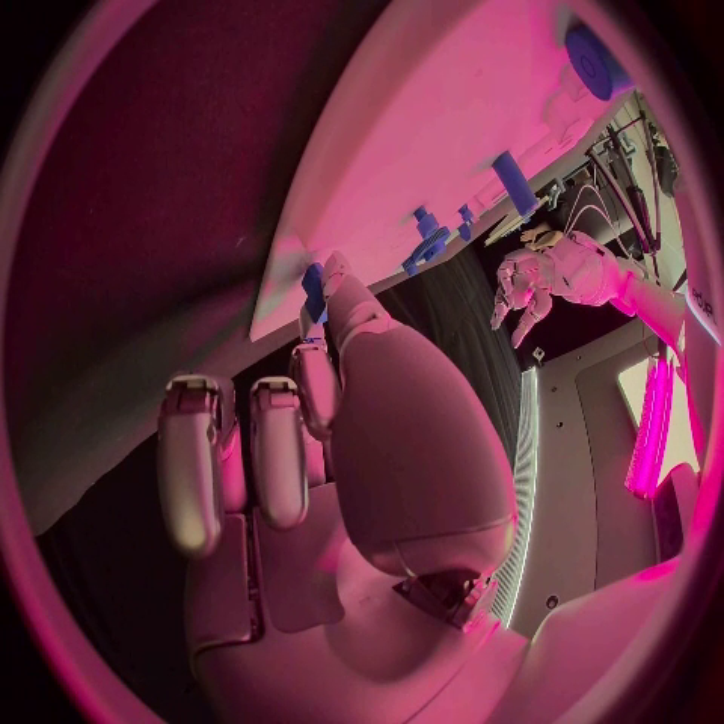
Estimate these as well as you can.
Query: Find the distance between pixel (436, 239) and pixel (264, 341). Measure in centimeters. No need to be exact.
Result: 23 cm
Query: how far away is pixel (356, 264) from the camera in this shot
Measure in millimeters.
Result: 165 mm
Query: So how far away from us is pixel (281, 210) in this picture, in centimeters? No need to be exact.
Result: 8 cm
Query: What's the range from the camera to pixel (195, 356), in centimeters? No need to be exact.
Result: 12 cm
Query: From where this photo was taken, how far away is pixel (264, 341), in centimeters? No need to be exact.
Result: 22 cm
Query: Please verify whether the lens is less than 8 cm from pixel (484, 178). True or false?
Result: False
